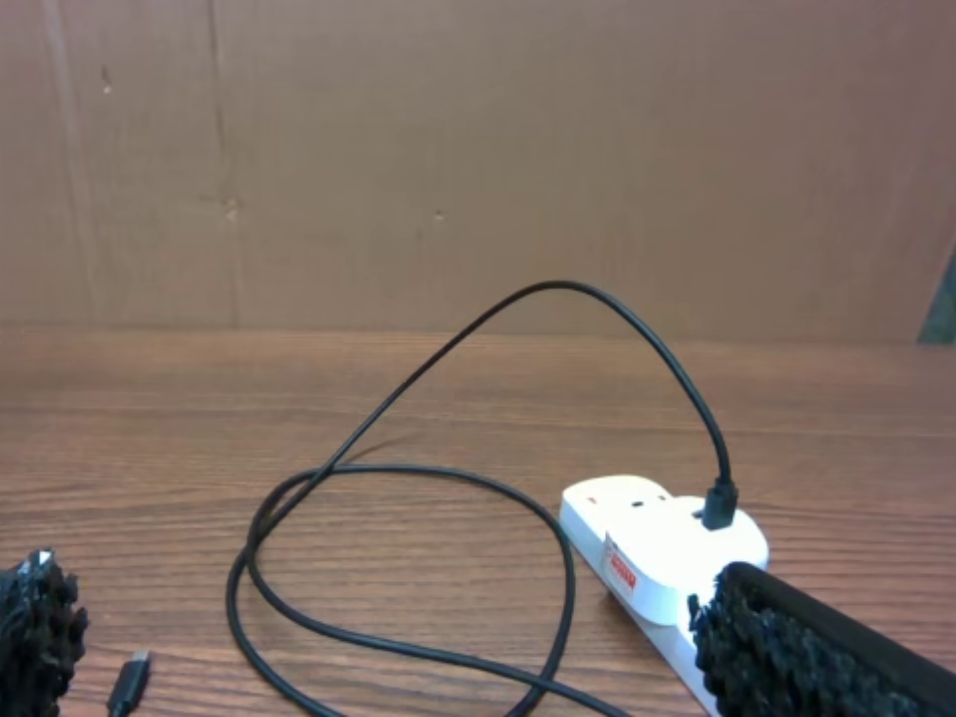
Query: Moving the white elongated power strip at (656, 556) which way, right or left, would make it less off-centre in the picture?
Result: left
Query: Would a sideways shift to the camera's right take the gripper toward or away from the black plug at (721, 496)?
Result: toward
